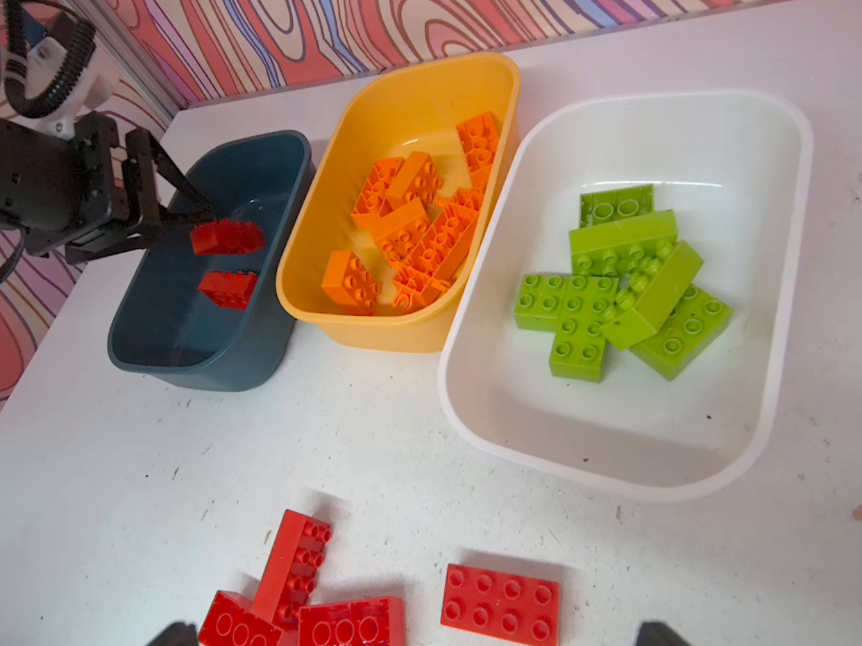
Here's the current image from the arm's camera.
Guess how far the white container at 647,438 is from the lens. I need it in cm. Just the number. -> 27.9
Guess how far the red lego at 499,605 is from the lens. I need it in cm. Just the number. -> 25.8
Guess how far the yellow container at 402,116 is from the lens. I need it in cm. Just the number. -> 44.8
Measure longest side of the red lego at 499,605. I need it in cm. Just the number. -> 6.3
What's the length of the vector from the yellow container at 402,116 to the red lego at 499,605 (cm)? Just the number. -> 40.6
